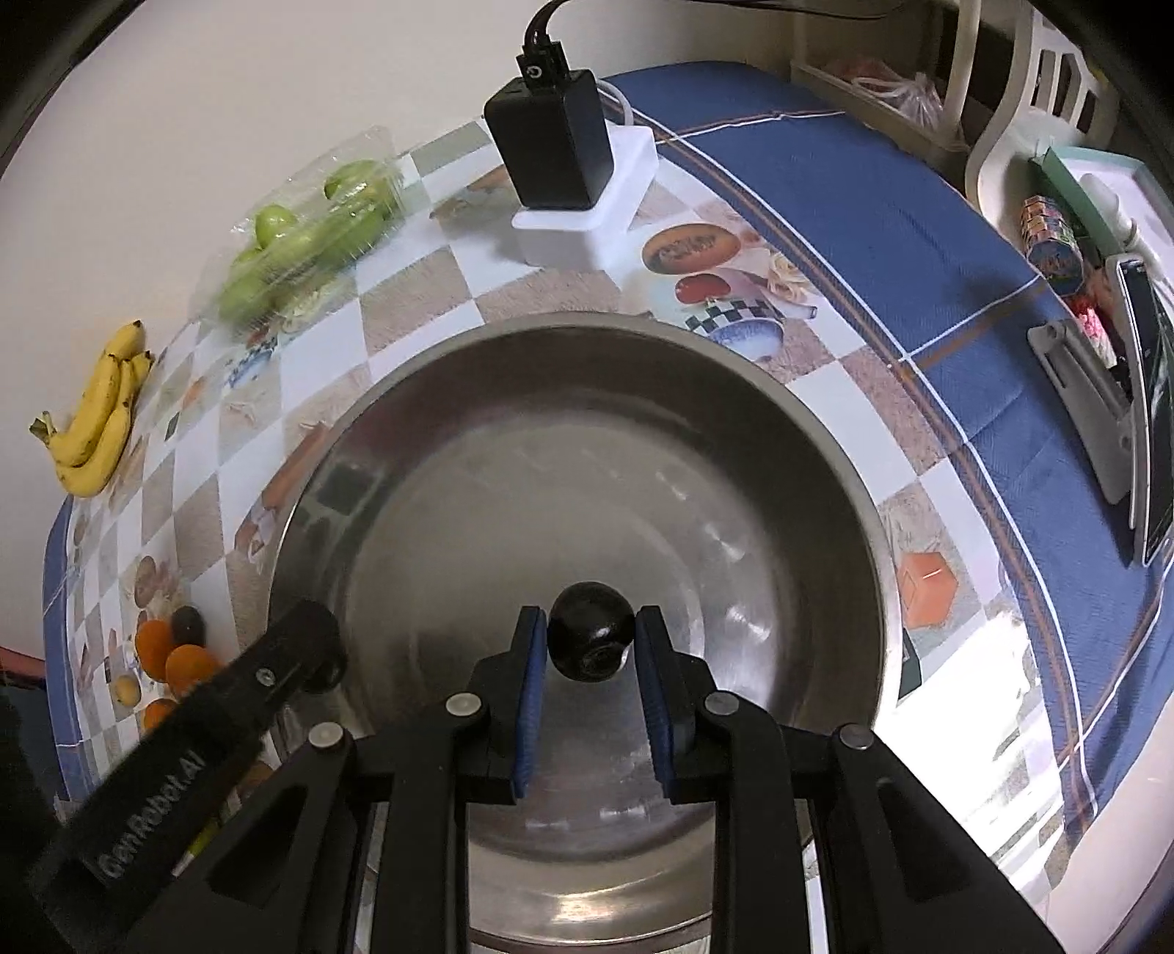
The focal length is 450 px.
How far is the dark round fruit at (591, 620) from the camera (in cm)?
12.6
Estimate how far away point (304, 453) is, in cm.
20.7
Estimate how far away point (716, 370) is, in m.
0.144
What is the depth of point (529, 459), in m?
0.178
